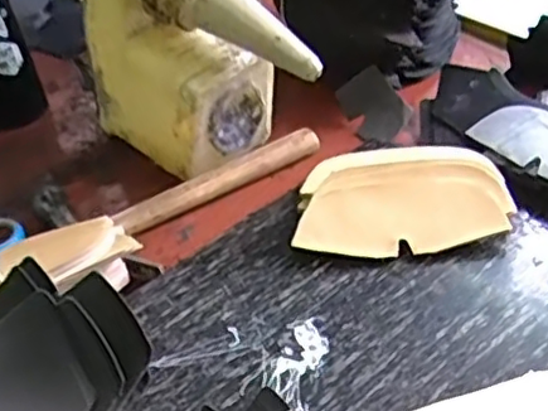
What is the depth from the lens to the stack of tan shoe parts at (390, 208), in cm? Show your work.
Opposite edges: (297, 221), (516, 205)
Real span parallel to the image plane ~ 18.1 cm
Apparent span = sqrt((516 - 297)**2 + (221 - 205)**2) = 220 px
Focal length ~ 730 px
Distance = focal length * real span / apparent span = 730 * 18.1 / 220 = 60.1 cm
